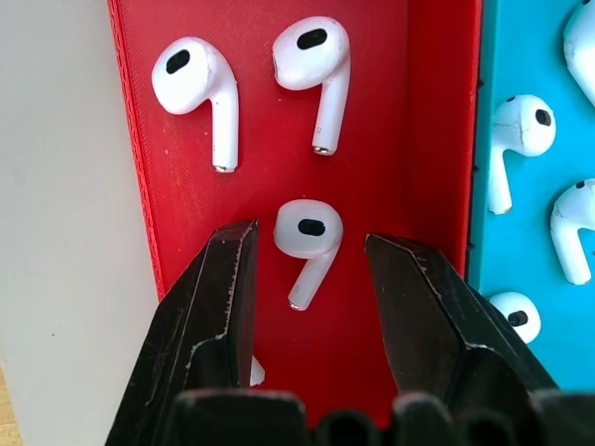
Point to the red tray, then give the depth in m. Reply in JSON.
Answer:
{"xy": [389, 99], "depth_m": 0.099}

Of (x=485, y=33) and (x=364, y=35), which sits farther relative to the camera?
(x=364, y=35)

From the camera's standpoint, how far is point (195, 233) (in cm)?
10.5

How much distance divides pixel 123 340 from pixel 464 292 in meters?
0.093

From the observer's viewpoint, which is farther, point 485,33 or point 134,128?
point 134,128

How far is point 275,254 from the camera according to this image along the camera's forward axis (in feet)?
0.356

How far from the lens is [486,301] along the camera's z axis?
73 mm

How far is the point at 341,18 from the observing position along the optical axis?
93mm

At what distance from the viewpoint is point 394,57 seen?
0.317 feet

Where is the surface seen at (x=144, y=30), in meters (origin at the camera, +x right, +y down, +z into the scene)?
(-0.035, -0.045, 0.089)

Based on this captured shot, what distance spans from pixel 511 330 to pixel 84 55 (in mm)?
108

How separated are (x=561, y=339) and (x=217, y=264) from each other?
114 mm

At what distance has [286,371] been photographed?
0.387 ft

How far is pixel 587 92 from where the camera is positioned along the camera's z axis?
105 millimetres

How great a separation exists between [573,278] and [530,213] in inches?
0.94

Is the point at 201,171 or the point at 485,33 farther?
the point at 201,171

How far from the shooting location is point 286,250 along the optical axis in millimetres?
100

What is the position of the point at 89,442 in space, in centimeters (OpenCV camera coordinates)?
(-6.5, 6.9, 12.1)
